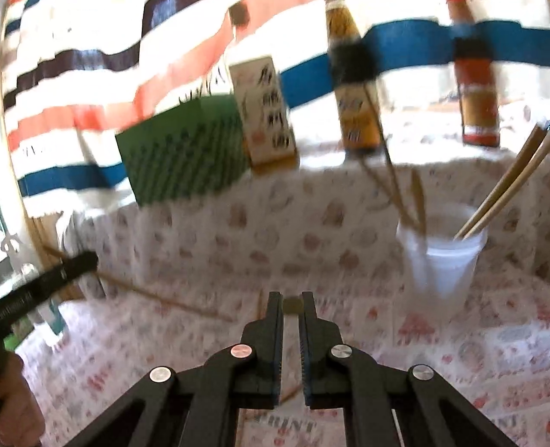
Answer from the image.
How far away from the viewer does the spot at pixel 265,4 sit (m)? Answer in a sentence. The depth of the spot at pixel 265,4 is 0.280 m.
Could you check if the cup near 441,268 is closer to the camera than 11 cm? no
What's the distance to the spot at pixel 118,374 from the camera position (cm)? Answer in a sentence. In this image, the depth of the spot at pixel 118,374 is roughly 24.9 cm.
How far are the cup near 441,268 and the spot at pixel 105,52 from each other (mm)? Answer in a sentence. The cup near 441,268 and the spot at pixel 105,52 are 675 mm apart.
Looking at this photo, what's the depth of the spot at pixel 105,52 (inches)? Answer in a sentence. Looking through the camera, the spot at pixel 105,52 is about 15.0 in away.
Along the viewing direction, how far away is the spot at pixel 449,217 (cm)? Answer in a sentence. The spot at pixel 449,217 lies at roughly 25.7 cm from the camera.
